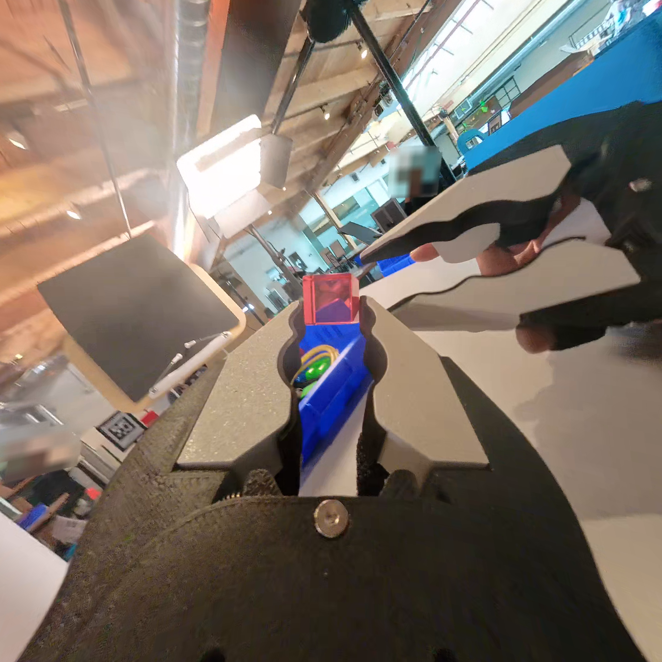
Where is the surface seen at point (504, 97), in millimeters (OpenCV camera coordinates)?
(3057, -4120, 4891)

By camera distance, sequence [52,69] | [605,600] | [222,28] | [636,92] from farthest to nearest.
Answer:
[222,28] → [52,69] → [636,92] → [605,600]

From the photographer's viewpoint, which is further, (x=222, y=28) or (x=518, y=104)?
(x=222, y=28)

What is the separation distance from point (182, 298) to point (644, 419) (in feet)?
2.52

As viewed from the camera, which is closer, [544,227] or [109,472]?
[544,227]

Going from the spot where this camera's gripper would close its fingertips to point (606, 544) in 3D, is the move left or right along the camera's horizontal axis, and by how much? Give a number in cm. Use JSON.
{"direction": "right", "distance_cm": 11.0}

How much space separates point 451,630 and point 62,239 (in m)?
5.23

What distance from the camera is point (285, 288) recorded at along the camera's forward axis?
161.26 inches

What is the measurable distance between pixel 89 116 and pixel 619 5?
5790 millimetres

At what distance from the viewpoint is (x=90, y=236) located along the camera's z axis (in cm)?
381.0

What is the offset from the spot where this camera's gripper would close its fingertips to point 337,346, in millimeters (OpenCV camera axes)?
(10, 41, 286)

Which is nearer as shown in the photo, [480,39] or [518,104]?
[518,104]

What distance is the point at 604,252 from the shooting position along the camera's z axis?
0.11 m

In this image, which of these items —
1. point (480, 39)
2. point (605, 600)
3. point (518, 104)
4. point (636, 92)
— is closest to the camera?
point (605, 600)

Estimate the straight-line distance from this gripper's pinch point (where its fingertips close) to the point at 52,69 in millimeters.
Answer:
3083

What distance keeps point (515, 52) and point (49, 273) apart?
302.91 inches

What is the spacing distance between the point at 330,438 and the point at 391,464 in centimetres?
25.3

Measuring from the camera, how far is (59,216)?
3.49 m

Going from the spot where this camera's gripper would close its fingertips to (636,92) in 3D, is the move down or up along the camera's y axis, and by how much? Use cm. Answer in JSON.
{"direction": "up", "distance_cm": 43.1}

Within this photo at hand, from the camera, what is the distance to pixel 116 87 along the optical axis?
259.0 centimetres

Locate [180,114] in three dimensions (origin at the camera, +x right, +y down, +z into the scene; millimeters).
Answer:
(-1263, -1812, 2326)

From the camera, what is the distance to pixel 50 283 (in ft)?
2.21

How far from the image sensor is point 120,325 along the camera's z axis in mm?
635

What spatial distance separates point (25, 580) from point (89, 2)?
343.5 centimetres

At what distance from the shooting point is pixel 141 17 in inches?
86.22

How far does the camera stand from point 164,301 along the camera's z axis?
0.68 metres

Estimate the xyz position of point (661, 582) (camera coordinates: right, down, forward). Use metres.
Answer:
(0.114, 0.086, 0.096)
